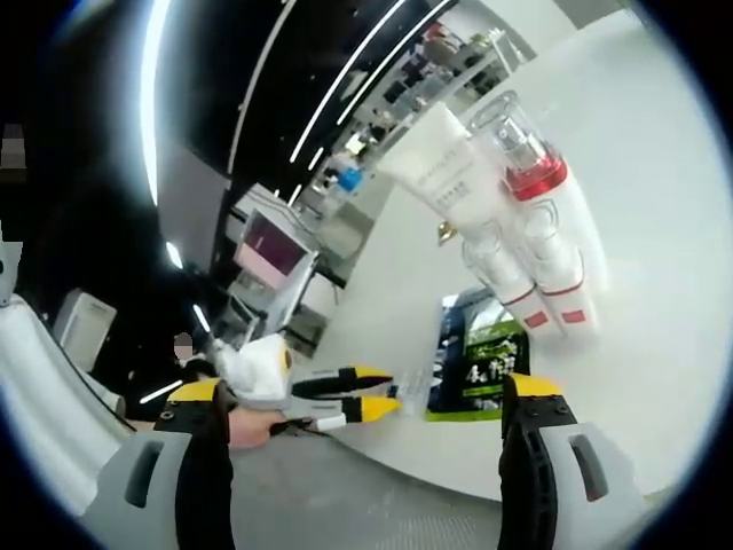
Operator: Give me the depth of the spot at (x=247, y=164).
Robot: 3.76 metres
Operator: Checking: how far is the spot at (x=245, y=242) from my camera right now?
Robot: 0.79 metres
Operator: Which of the spot at (x=545, y=320) or the spot at (x=343, y=227) is the shorter distance from the camera?
Robot: the spot at (x=545, y=320)
